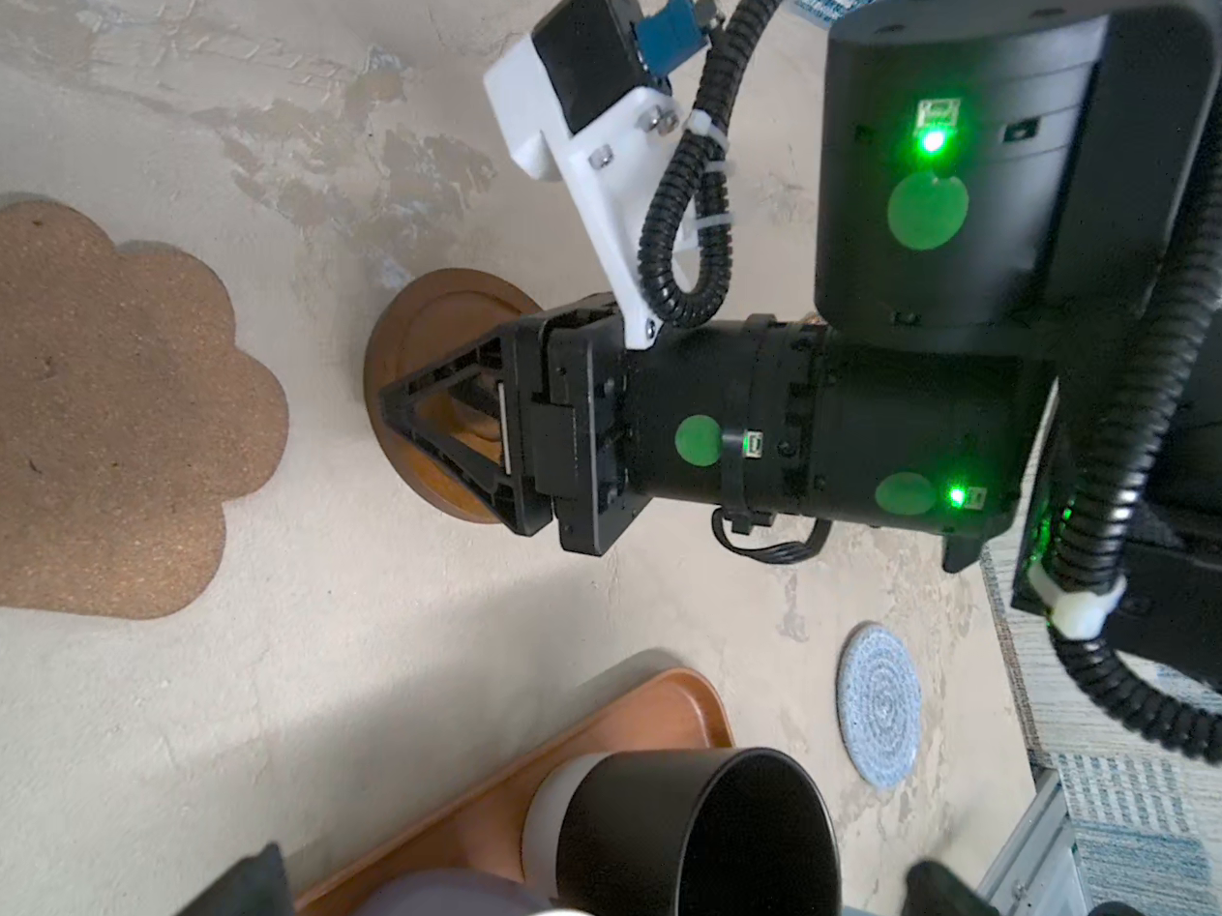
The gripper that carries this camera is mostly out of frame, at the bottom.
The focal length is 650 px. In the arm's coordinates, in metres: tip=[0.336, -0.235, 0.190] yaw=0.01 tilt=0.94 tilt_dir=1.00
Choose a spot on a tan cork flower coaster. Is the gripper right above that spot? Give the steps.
Tan cork flower coaster: at (57, 390)
Where the gripper would land: (280, 800)
Offset right in the image ≈ -0.082 m
Offset up in the image ≈ 0.118 m
Image right, in the arm's axes = (cos(yaw), sin(yaw)) = (cos(0.01), sin(0.01)) = (1.000, 0.010)
Image up, in the arm's axes = (-sin(yaw), cos(yaw)) = (-0.010, 1.000)
Move = offset right × image right + offset up × image up = -0.082 × (1.000, 0.010) + 0.118 × (-0.010, 1.000) = (-0.083, 0.117) m
Goal = tip + move = (0.336, -0.235) + (-0.083, 0.117) = (0.253, -0.118) m
Distance to move = √((-0.083)² + 0.117²) = 0.143 m
Lined up (within 0.02 m)? 0.143 ≥ 0.02, so no
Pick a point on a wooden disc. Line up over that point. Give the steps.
Wooden disc: at (457, 301)
Where the gripper would land: (280, 800)
Offset right in the image ≈ 0.045 m
Offset up in the image ≈ 0.195 m
Image right, in the arm's axes = (cos(yaw), sin(yaw)) = (cos(0.01), sin(0.01)) = (1.000, 0.010)
Image up, in the arm's axes = (-sin(yaw), cos(yaw)) = (-0.010, 1.000)
Move = offset right × image right + offset up × image up = 0.045 × (1.000, 0.010) + 0.195 × (-0.010, 1.000) = (0.043, 0.195) m
Goal = tip + move = (0.336, -0.235) + (0.043, 0.195) = (0.379, -0.040) m
Distance to move = √(0.043² + 0.195²) = 0.200 m
Lined up already (within 0.02 m)? 0.200 ≥ 0.02, so no
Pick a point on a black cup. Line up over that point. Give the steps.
Black cup: at (675, 813)
Where the gripper would land: (280, 800)
Offset right in the image ≈ 0.096 m
Offset up in the image ≈ -0.003 m
Image right, in the arm's axes = (cos(yaw), sin(yaw)) = (cos(0.01), sin(0.01)) = (1.000, 0.010)
Image up, in the arm's axes = (-sin(yaw), cos(yaw)) = (-0.010, 1.000)
Move = offset right × image right + offset up × image up = 0.096 × (1.000, 0.010) + (-0.003) × (-0.010, 1.000) = (0.096, -0.002) m
Goal = tip + move = (0.336, -0.235) + (0.096, -0.002) = (0.432, -0.237) m
Distance to move = √(0.096² + (-0.002)²) = 0.096 m
Lined up already (within 0.02 m)? 0.096 ≥ 0.02, so no
